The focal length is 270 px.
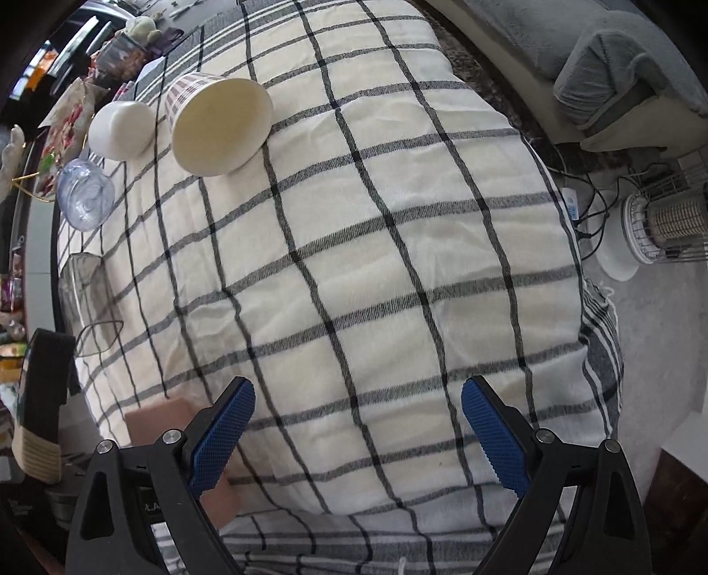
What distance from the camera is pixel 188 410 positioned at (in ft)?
0.601

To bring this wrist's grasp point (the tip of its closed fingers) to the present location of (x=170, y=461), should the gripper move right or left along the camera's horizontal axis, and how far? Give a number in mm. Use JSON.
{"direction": "left", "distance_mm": 53}

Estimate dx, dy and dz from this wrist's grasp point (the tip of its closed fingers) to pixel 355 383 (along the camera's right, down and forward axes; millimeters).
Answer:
(-3, 13, 37)

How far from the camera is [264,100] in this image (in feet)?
0.440

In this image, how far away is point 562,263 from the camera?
0.142 metres

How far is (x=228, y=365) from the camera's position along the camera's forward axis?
0.180 m

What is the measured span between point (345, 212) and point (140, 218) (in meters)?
0.206

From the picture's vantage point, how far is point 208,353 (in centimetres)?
18.2

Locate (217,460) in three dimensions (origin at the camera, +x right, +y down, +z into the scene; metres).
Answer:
(-0.047, 0.053, 0.072)

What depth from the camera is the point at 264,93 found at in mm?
129

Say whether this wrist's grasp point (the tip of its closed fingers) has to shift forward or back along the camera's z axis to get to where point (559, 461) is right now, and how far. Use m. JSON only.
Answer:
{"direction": "back", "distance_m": 0.079}

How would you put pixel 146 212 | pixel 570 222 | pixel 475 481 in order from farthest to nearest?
pixel 146 212 → pixel 475 481 → pixel 570 222

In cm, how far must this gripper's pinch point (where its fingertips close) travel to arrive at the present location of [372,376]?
3.7

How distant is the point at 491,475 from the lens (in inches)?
6.22

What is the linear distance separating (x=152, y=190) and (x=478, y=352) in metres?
0.302

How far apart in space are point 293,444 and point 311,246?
14.0 cm

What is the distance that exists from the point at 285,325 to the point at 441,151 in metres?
0.151

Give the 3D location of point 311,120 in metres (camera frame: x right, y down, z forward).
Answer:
(-0.033, -0.131, 0.161)

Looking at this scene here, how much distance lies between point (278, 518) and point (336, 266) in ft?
0.783

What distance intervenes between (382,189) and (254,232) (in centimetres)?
8.9

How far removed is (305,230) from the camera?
0.544 ft

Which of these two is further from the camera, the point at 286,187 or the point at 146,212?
the point at 146,212

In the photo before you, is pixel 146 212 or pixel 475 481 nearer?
pixel 475 481

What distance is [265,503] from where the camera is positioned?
18.8 cm

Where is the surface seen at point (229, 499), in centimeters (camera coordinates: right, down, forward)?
(-11.3, 17.2, 17.5)

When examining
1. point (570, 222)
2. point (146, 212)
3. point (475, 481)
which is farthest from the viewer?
point (146, 212)

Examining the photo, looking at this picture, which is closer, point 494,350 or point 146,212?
point 494,350
